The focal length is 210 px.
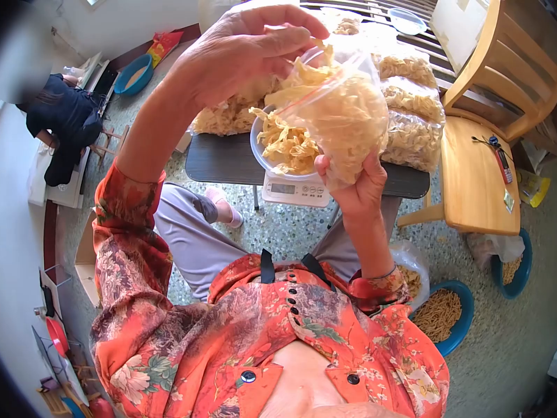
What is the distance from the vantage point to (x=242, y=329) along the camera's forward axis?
22.8 cm

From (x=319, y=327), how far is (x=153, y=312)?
197mm

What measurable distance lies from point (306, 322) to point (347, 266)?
0.24 meters

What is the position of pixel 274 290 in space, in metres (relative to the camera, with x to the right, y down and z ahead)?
(-0.007, 0.133, 0.332)

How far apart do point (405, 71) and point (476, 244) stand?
979mm

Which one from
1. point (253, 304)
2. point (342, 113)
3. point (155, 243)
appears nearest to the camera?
point (342, 113)

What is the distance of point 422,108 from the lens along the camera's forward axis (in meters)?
0.32

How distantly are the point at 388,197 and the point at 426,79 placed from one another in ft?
0.96

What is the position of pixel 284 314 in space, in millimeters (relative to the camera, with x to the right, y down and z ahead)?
(6, 134, 250)

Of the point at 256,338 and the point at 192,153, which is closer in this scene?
the point at 256,338

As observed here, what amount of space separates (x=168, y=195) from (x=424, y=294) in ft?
2.88

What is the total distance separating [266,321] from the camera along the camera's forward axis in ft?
0.81

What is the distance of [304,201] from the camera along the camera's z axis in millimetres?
427

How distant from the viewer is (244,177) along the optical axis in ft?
1.55

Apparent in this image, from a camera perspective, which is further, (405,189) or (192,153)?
(192,153)

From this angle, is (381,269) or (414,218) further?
(414,218)

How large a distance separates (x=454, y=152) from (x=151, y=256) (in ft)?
2.62

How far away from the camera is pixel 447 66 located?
53.1 cm

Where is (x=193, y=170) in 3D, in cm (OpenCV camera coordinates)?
(-20.5, -9.0, 48.3)

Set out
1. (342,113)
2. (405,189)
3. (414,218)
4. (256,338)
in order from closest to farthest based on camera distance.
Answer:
1. (342,113)
2. (256,338)
3. (405,189)
4. (414,218)

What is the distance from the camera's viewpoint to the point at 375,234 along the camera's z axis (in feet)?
0.96

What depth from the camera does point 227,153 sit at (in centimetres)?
48.2

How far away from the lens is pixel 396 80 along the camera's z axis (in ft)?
1.05
